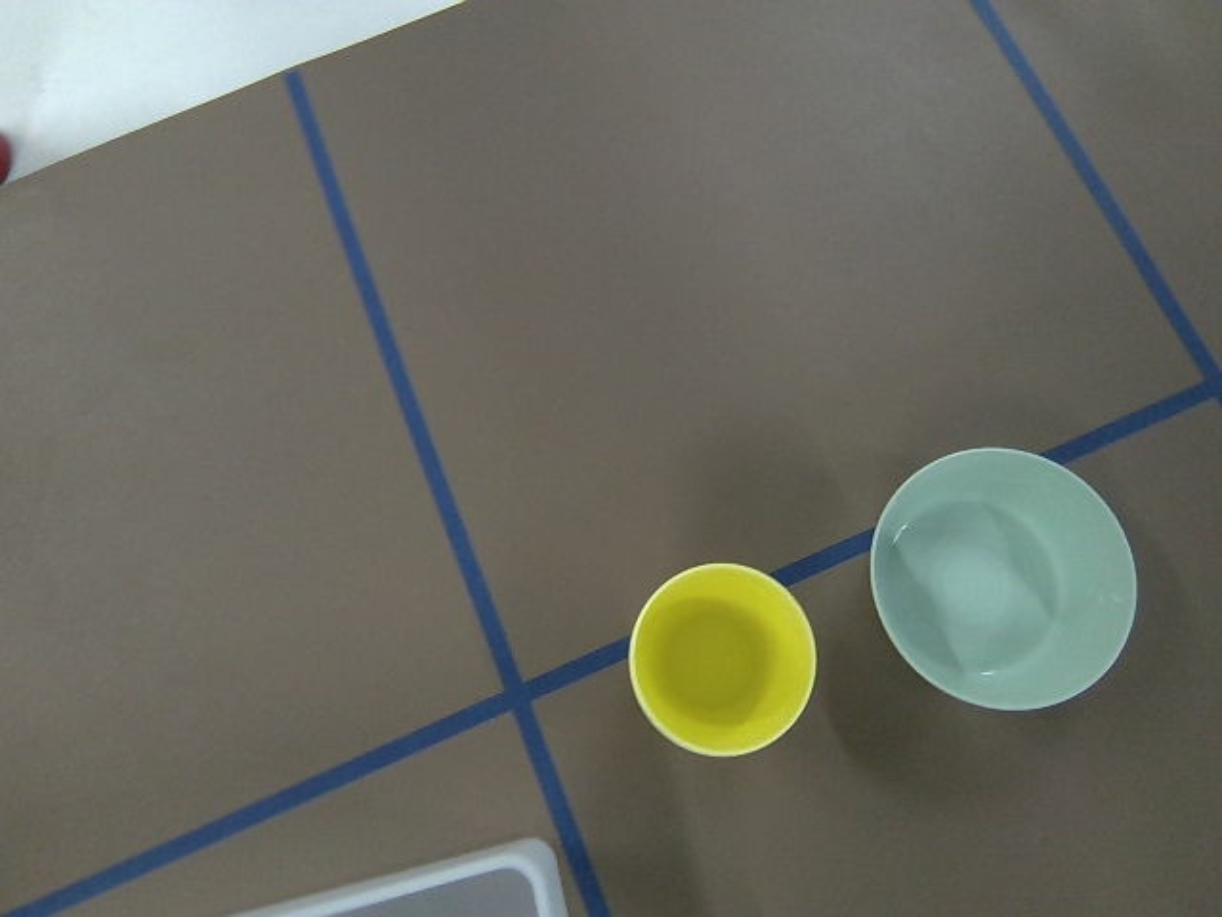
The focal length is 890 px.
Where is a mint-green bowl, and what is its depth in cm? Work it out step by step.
Location: (1003, 577)
Edge pixels: (1003, 449), (1003, 707)
Span in the image = 707 - 449 = 258 px
True span ≈ 11.9 cm
Distance from the camera = focal length × true span / span in the image = 890 × 11.9 / 258 = 41.1 cm
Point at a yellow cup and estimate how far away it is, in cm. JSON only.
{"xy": [722, 640], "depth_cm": 44.6}
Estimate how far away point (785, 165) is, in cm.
51.1
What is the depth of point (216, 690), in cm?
45.6
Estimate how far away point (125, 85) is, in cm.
58.6
